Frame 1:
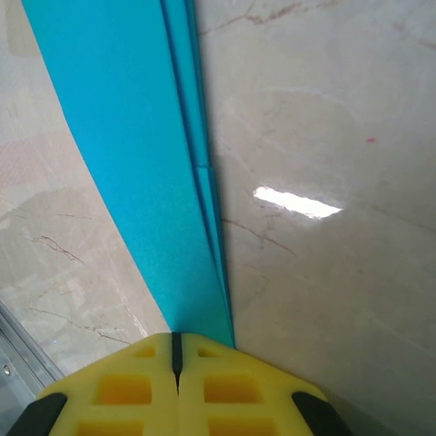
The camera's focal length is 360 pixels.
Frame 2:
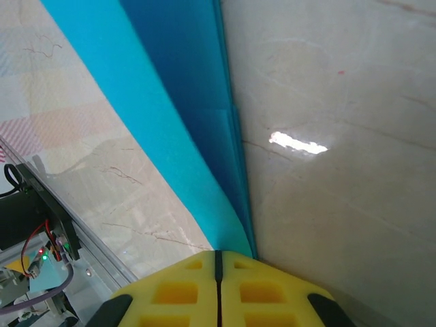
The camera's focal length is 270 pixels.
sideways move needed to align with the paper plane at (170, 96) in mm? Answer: Left: 14 millimeters
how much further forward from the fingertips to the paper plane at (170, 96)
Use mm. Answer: 10 millimeters
